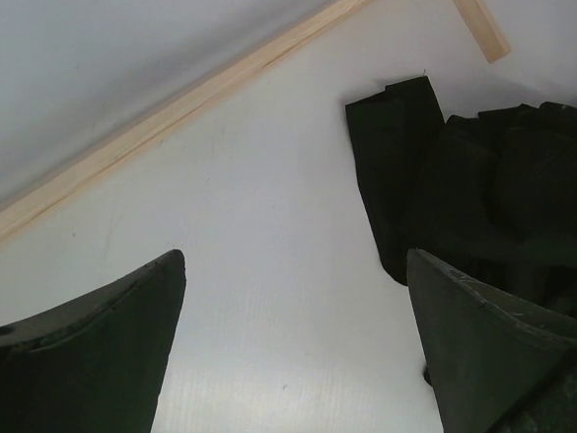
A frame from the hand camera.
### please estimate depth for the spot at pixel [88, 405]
~8.2 cm.

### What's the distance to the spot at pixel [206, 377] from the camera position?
~30.3 cm.

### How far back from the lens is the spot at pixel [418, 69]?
~39.3 cm.

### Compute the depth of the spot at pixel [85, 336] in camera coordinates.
~8.1 cm.

